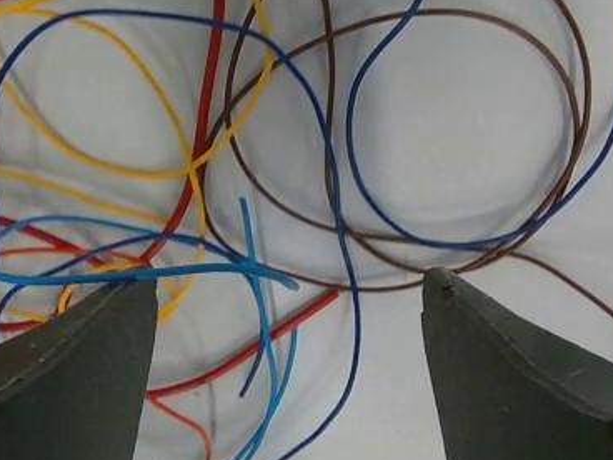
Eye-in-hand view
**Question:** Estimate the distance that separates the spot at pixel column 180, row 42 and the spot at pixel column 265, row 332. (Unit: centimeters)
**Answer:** approximately 9.7 cm

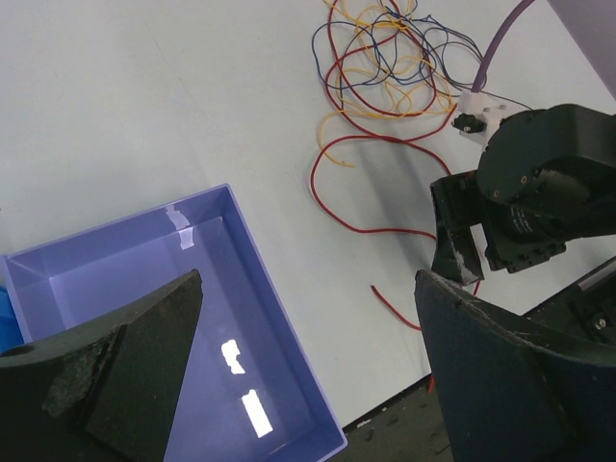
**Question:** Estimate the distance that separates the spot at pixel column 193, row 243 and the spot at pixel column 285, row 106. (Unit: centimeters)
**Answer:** approximately 19.2 cm

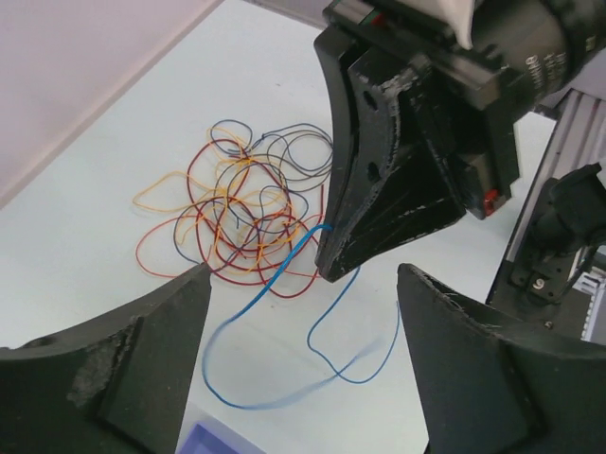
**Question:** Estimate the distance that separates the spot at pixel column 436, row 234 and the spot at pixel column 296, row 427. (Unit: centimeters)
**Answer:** approximately 32.8 cm

